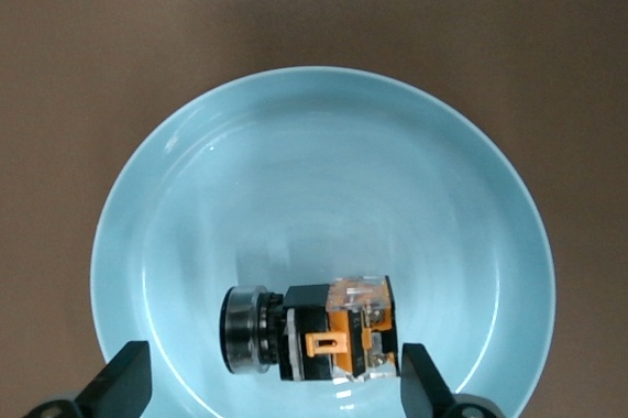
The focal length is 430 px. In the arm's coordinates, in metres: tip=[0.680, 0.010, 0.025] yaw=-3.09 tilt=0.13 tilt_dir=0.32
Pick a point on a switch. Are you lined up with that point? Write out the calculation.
Switch: pixel (316, 329)
Spot straight below the gripper: (275, 367)
Offset right in the image ≈ 0.016 m
Offset up in the image ≈ 0.018 m
Image right, in the arm's axes = (cos(yaw), sin(yaw)) = (cos(-3.09), sin(-3.09)) = (-0.999, -0.052)
Image up, in the arm's axes = (-sin(yaw), cos(yaw)) = (0.052, -0.999)
Move = offset right × image right + offset up × image up = 0.016 × (-0.999, -0.052) + 0.018 × (0.052, -0.999) = (-0.015, -0.019) m
New position = tip + move = (0.680, 0.010) + (-0.015, -0.019) = (0.665, -0.009) m
Distance to move = √((-0.015)² + (-0.019)²) = 0.024 m
Lined up (within 0.02 m)? 0.024 ≥ 0.02, so no
